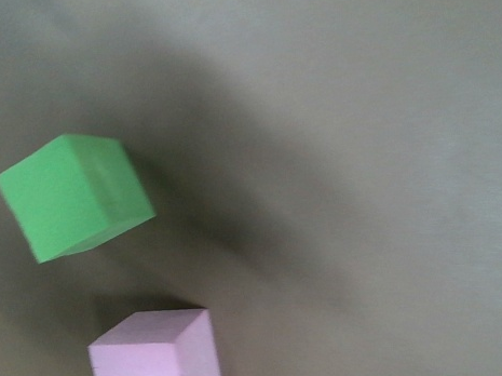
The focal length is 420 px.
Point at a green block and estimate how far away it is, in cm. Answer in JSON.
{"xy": [73, 196], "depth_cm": 22.6}
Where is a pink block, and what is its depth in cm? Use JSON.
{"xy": [157, 373], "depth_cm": 24.5}
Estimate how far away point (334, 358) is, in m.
0.285
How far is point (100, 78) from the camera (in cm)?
29.0
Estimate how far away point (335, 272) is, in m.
0.275
